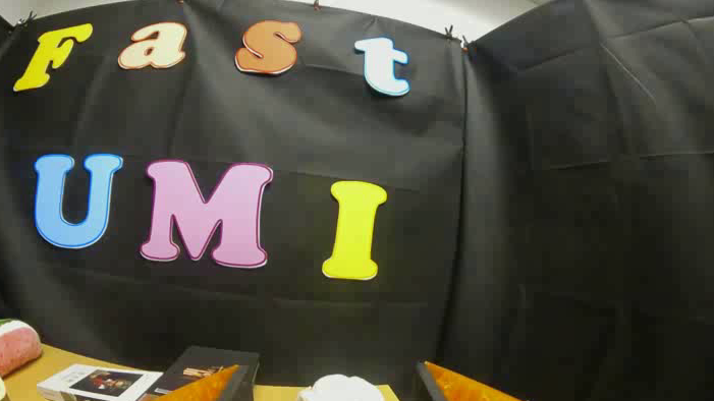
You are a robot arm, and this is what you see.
Depth of the white book at (100,388) from the viewer? Round it. Spell it out.
Answer: thirty-eight centimetres
Find the distance between the dark book at (203,365) and the camera. Round it. Spell it out.
Answer: fifty-one centimetres
What's the z-distance of point (199,293) from the camera? Round it. Spell it out.
Answer: seventy-eight centimetres
From where this photo was taken, how far away is point (188,284)? Round it. Spell it out.
Answer: seventy-eight centimetres
Distance from camera: which is greater, point (460,202) or point (117,148)?
Answer: point (460,202)
Compute the depth of point (412,109) in camera coordinates. Round it. Spell it out.
Answer: one hundred six centimetres
distance from camera to point (413,229)? Round it. Spell it out.
Answer: ninety-nine centimetres
Please give distance of the white book at (100,388) from the dark book at (203,365). Round it. Spell it out.
Answer: twenty-three centimetres
